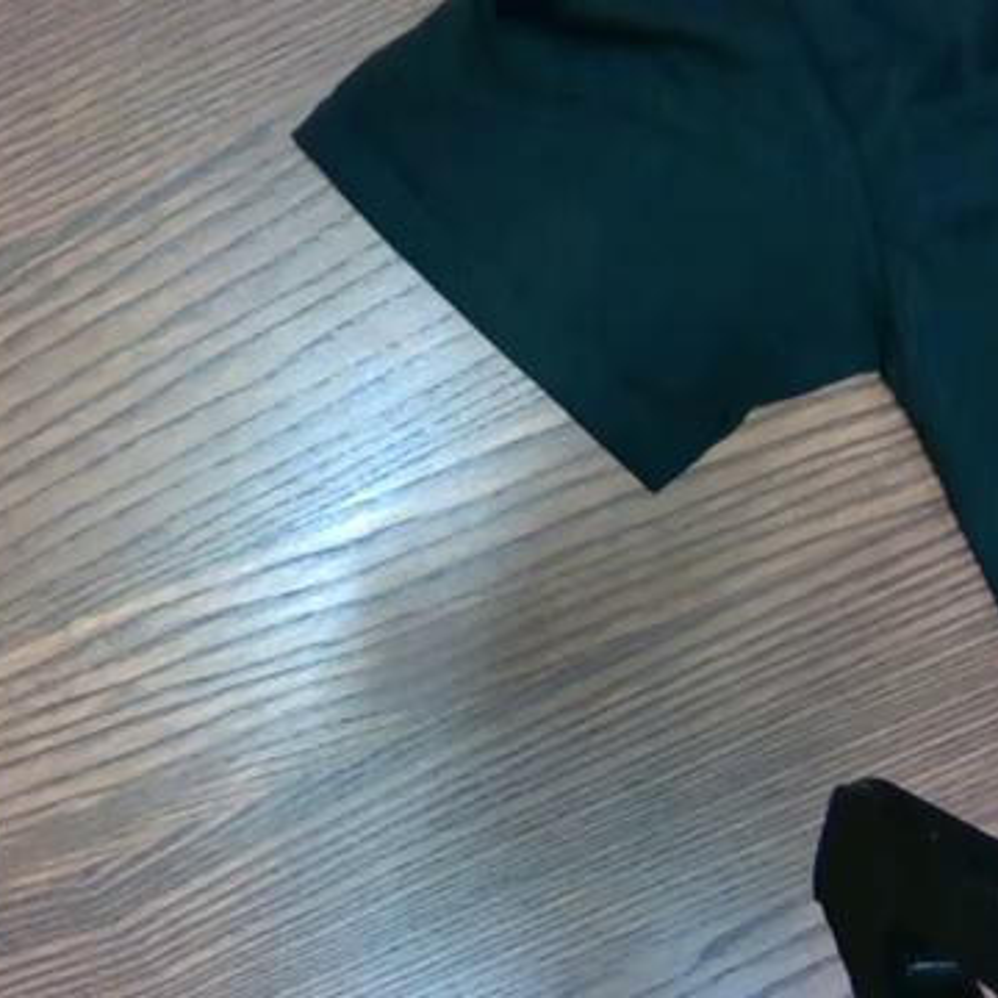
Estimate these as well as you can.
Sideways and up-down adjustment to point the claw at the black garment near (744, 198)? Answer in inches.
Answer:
4.0 inches right, then 1.6 inches up
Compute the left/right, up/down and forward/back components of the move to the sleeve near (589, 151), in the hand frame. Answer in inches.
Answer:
2.2 inches right, then 2.1 inches up, then 8.6 inches forward
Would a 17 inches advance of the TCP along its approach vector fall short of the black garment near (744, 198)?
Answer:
no
